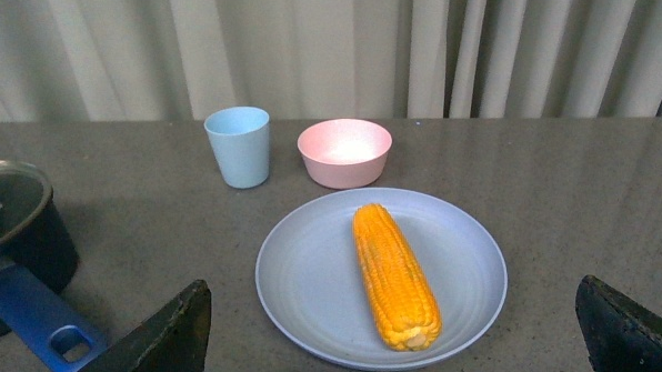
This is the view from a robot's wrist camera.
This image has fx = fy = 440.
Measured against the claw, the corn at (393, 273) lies right.
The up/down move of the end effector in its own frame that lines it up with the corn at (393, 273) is 0.17 metres down.
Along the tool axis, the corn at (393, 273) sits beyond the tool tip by 0.20 metres.
